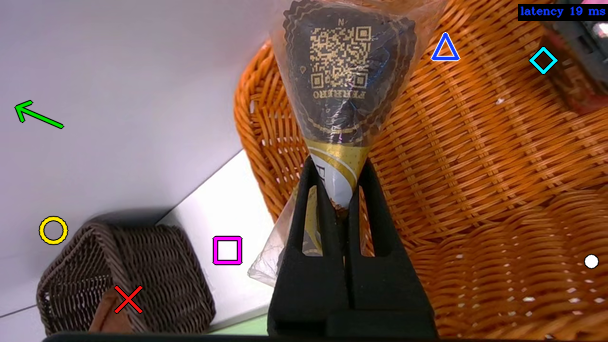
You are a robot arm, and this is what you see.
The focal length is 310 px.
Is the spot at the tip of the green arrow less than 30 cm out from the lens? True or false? true
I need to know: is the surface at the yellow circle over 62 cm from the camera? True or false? false
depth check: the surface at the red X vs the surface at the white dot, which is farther surface at the red X
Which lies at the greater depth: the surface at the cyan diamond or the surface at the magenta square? surface at the magenta square
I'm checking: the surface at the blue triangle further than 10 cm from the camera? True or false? true
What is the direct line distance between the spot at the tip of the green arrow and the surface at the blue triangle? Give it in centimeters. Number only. 24.8
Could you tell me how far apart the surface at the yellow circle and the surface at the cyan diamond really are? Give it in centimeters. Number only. 44.3
